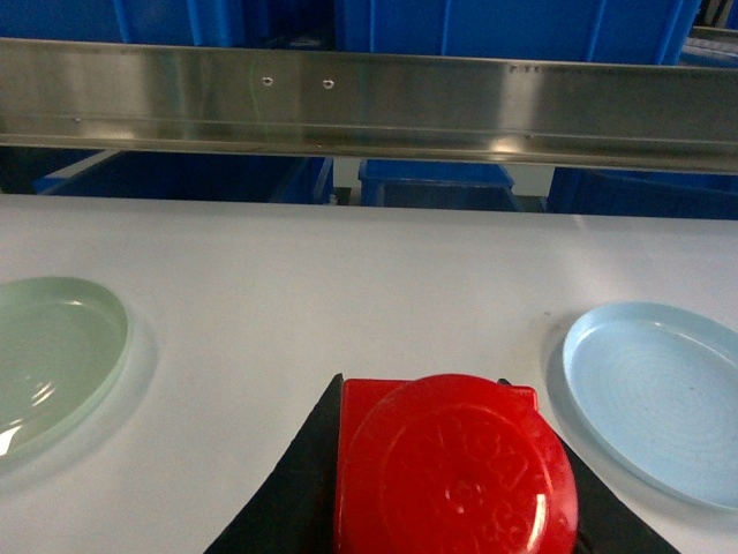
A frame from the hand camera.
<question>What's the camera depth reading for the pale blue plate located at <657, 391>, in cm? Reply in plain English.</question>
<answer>Depth: 35.7 centimetres.</answer>
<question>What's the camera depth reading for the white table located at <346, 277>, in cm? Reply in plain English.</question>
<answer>Depth: 45.9 centimetres.</answer>
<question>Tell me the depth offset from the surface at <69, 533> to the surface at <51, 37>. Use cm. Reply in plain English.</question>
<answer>The surface at <51, 37> is farther by 11.3 centimetres.</answer>
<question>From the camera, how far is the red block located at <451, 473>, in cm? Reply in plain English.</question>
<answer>It's 6.1 centimetres away.</answer>
